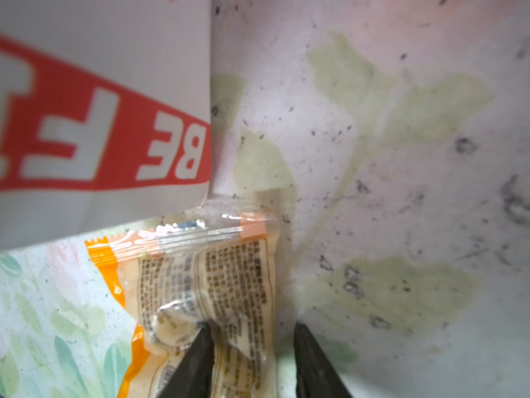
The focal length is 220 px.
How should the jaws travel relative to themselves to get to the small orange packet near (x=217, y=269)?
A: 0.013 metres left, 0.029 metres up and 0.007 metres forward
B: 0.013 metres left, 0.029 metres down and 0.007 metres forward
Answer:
A
